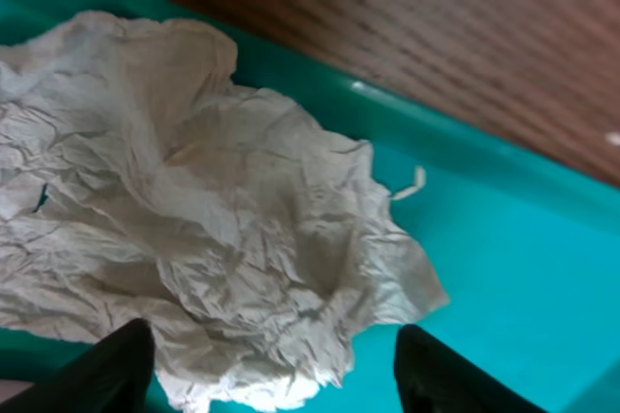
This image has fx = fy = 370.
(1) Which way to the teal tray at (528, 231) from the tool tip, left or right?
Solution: It's right for the teal tray at (528, 231).
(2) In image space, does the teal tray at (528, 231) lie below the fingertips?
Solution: No.
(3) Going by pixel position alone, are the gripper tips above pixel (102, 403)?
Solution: Yes.
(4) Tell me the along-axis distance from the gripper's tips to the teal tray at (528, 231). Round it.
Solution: About 3 cm.
